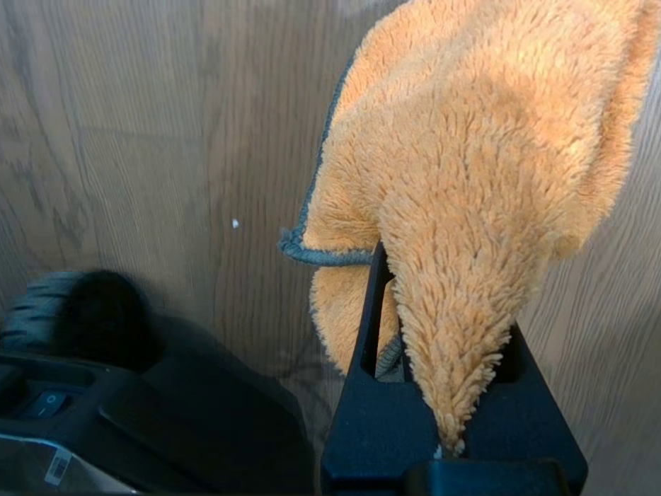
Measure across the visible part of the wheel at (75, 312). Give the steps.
Actual size ~ 14.2 cm
Edge pixels: (15, 302), (150, 326)
Apparent size = sqrt((150 - 15)**2 + (326 - 302)**2) = 137 px
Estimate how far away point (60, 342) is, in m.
0.407
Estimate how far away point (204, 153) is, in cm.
45.5
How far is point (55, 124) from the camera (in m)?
0.453
